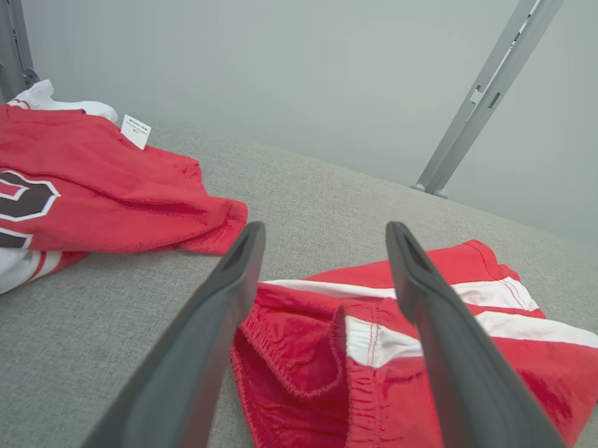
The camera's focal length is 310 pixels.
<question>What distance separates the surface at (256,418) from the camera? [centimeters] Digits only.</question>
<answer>17.6</answer>
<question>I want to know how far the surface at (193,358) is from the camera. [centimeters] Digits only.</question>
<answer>6.5</answer>
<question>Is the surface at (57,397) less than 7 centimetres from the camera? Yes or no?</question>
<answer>no</answer>
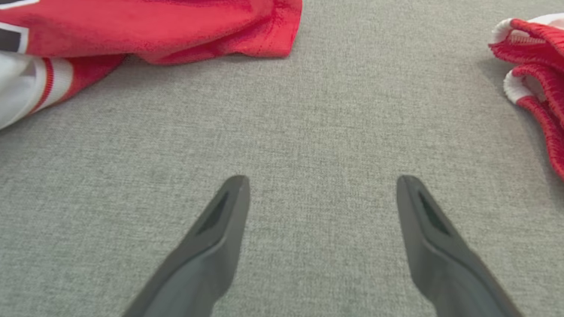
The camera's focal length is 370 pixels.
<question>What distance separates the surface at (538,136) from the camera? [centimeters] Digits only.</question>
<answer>19.1</answer>
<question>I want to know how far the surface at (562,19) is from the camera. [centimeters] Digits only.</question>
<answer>21.4</answer>
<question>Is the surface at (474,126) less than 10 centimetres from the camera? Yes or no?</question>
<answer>no</answer>
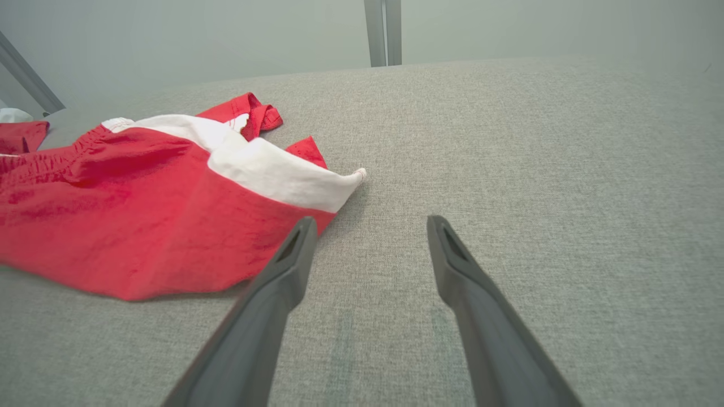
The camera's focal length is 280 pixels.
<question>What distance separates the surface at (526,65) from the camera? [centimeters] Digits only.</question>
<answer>32.9</answer>
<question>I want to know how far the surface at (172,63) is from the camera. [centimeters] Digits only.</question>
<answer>70.7</answer>
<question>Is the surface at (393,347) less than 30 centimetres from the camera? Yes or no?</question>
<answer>yes</answer>
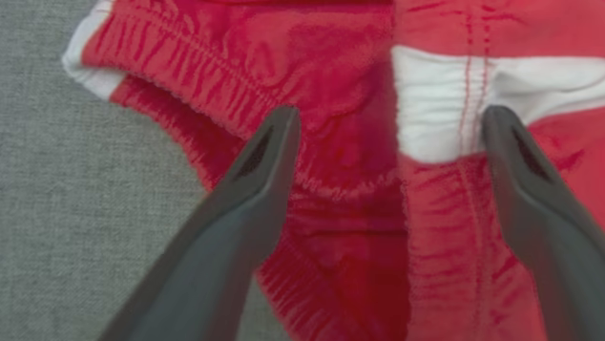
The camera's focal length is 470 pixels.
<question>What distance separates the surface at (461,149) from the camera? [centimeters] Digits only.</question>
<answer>9.4</answer>
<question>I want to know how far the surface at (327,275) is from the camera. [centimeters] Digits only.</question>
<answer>14.5</answer>
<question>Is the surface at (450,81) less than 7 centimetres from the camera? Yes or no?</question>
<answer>no</answer>
